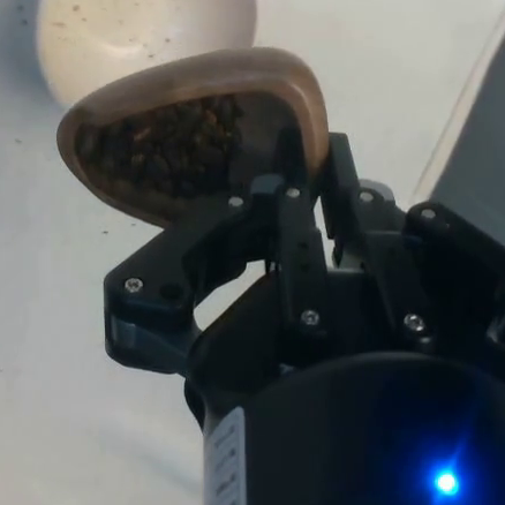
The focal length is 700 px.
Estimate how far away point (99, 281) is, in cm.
51.6
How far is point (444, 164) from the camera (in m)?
0.576
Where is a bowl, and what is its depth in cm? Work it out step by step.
Position in the image: (107, 27)
Opposite edges: (37, 40), (253, 40)
Size in the image = 253 - 37 = 216 px
Real size ~ 11.6 cm
Distance = focal length * real size / size in the image = 700 * 11.6 / 216 = 37.6 cm
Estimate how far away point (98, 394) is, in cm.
59.3
